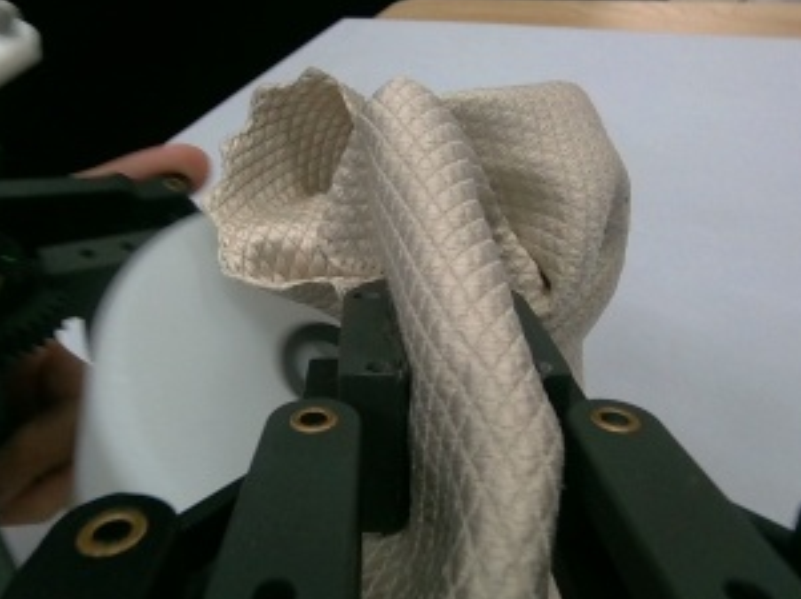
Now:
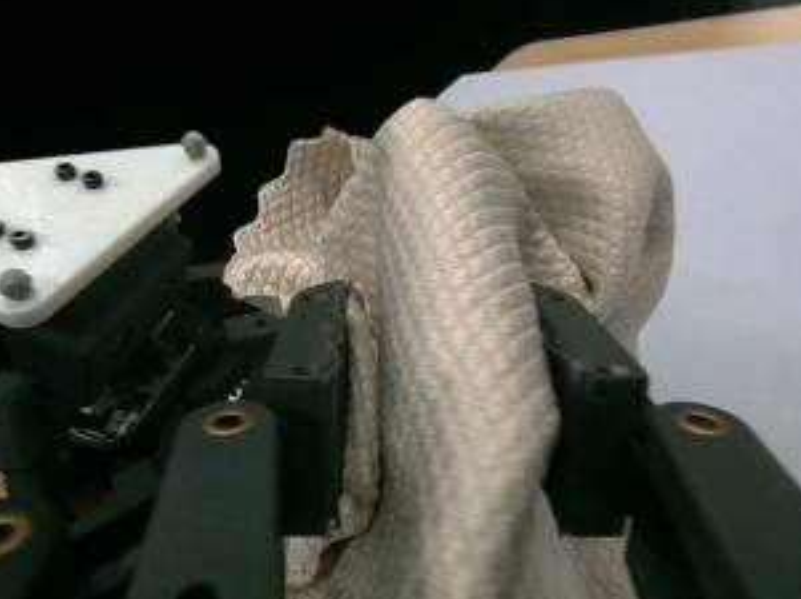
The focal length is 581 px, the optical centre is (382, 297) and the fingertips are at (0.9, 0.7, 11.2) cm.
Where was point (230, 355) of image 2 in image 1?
[48, 291]
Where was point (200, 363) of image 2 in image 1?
[10, 299]
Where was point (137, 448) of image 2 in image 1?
out of view
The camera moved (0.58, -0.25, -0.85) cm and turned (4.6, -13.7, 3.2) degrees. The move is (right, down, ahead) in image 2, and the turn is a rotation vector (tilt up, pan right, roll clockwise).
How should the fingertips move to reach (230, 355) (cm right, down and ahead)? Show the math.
In image 1: (48, 291)
Lens distortion: too large to triangulate
Depth by eye ≈ 16.7 cm
Right of the camera = (x - centre x) · depth / focal length = (230 - 382) · 16.7 / 581 = -4.4 cm
Down from the camera = (y - centre y) · depth / focal length = (355 - 297) · 16.7 / 581 = 1.7 cm
From the fingertips = (right, down, depth) - fingertips = (-4.4, 1.7, 16.7) - (0.9, 0.7, 11.2) = (-5.3, 1.0, 5.5) cm
Between the fingers? no
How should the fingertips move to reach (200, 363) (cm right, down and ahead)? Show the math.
In image 1: (10, 299)
Lens distortion: too large to triangulate
Depth by eye ≈ 16.2 cm
Right of the camera = (x - centre x) · depth / focal length = (200 - 382) · 16.2 / 581 = -5.1 cm
Down from the camera = (y - centre y) · depth / focal length = (363 - 297) · 16.2 / 581 = 1.8 cm
From the fingertips = (right, down, depth) - fingertips = (-5.1, 1.8, 16.2) - (0.9, 0.7, 11.2) = (-6.0, 1.1, 5.0) cm
Between the fingers? no
